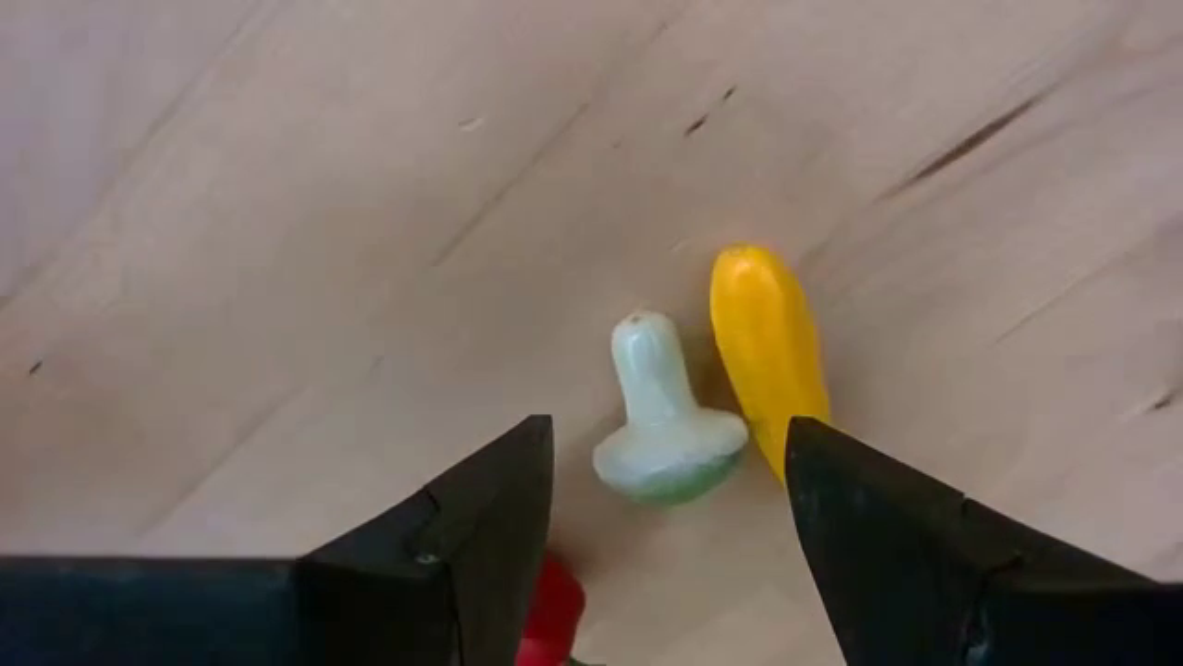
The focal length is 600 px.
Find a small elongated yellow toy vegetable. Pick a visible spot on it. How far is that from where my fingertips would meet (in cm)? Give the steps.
Where the fingertips would meet: pixel (652, 443), depth ~ 11.0 cm
Small elongated yellow toy vegetable: pixel (766, 333), depth ~ 10.8 cm
Ahead = object depth - fingertip depth = 10.8 - 11.0 = -0.2 cm
Right of the fingertips ~ 2.0 cm
Down from the fingertips ~ -2.0 cm
Straight-line distance = sqrt(ahead**2 + right**2 + down**2) = sqrt((-0.2)**2 + 2.0**2 + (-2.0)**2) = 2.8 cm
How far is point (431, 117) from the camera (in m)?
0.10
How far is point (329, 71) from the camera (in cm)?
9.8
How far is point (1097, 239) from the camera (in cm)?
12.6
